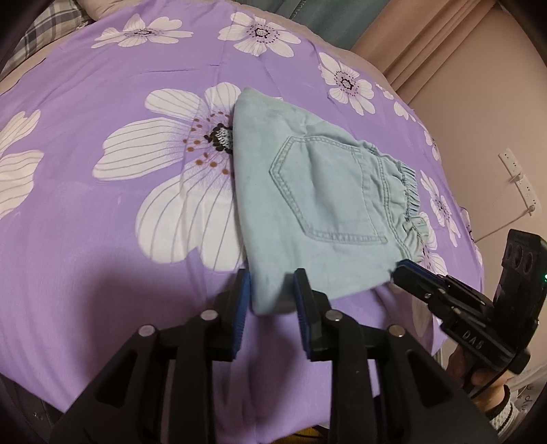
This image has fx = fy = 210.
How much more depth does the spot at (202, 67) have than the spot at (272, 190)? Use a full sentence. The depth gap between the spot at (272, 190) and the farther spot at (202, 67) is 9.5cm.
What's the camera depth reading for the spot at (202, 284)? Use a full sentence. The distance from the camera to the spot at (202, 284) comes out to 11.4cm.
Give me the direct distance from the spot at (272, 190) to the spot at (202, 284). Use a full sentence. Between the spot at (272, 190) and the spot at (202, 284), the distance is 8.4cm.
